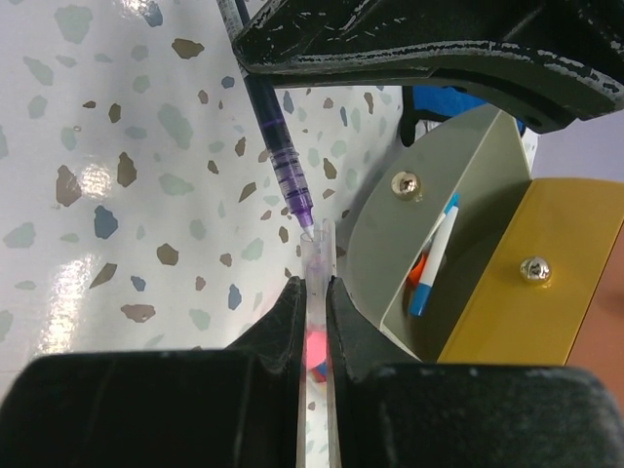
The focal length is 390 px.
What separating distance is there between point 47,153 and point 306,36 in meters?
0.153

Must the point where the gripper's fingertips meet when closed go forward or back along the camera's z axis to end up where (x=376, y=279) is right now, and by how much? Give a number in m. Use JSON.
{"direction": "forward", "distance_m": 0.122}

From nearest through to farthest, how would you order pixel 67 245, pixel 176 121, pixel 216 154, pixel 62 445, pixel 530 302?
pixel 62 445
pixel 67 245
pixel 176 121
pixel 216 154
pixel 530 302

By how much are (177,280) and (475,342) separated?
0.224 meters

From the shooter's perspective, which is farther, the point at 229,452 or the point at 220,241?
the point at 220,241

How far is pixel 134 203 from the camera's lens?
22.5 centimetres

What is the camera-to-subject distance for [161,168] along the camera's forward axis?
9.13 inches

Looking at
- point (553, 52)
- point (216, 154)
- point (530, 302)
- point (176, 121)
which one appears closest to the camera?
point (553, 52)

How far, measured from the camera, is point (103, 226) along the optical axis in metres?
0.217

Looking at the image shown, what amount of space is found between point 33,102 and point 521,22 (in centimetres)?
21.4

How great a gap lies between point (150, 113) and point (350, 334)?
0.196 m

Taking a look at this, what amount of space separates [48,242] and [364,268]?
0.649 feet

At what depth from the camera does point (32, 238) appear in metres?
0.196

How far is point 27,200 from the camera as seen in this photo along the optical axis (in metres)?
0.192

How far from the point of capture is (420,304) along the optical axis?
1.153 ft

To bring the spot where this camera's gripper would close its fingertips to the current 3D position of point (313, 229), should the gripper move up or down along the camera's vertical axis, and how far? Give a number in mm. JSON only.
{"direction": "up", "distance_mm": 22}

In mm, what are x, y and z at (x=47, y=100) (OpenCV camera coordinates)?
(-137, -70, 190)

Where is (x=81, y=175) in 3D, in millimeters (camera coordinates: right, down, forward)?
(-129, -35, 205)

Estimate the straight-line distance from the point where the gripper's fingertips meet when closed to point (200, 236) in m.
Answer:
0.134

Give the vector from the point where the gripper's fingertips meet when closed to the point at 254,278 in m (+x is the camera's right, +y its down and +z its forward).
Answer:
(-0.048, 0.011, 0.143)

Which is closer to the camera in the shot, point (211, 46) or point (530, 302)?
point (211, 46)

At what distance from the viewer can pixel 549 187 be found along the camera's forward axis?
0.344m

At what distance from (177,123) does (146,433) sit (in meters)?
0.233

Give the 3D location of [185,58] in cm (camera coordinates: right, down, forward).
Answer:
(-8.1, -10.9, 23.0)

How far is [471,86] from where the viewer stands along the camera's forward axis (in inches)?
5.64

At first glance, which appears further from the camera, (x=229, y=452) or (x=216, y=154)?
(x=216, y=154)

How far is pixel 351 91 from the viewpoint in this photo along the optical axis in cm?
32.1
